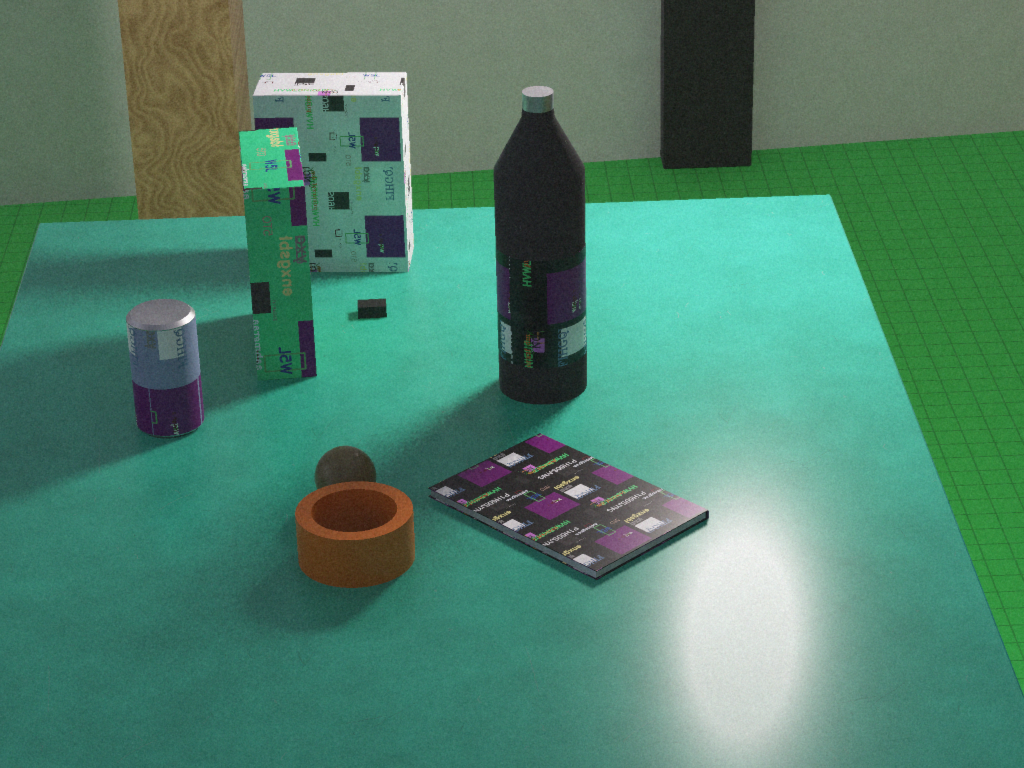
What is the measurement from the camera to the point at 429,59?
5.189 meters

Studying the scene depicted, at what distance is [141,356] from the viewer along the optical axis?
243.5cm

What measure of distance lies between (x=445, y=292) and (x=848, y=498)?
599 millimetres

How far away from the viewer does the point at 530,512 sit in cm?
231.2

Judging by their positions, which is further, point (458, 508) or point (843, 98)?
point (843, 98)

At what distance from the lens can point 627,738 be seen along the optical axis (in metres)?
2.012

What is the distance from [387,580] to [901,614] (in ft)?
1.455

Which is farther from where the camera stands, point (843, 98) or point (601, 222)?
point (843, 98)

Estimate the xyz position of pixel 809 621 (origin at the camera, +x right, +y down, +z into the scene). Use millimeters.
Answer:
(251, 200, 2157)

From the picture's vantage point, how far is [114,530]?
7.608ft

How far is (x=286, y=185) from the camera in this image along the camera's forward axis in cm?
249.3

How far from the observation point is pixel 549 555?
7.417ft

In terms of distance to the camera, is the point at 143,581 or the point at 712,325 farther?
the point at 712,325

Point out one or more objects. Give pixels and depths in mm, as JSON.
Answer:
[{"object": "bottle", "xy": [540, 258], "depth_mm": 2448}, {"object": "block", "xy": [372, 308], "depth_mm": 2699}]

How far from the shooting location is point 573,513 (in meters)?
2.309

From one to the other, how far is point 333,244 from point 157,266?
203 mm

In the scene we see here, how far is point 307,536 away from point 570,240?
1.397 feet

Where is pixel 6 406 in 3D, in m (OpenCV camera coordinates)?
(-0.502, 0.022, 2.542)
